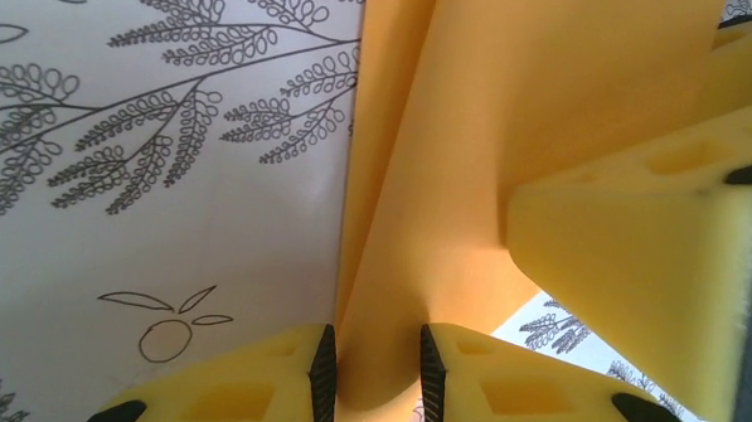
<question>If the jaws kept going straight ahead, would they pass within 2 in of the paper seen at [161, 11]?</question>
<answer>no</answer>
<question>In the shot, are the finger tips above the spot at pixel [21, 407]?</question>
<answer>yes</answer>
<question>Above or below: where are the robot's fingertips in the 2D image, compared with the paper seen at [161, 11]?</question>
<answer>below</answer>
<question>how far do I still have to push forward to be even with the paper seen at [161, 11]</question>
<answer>roughly 0.9 cm</answer>
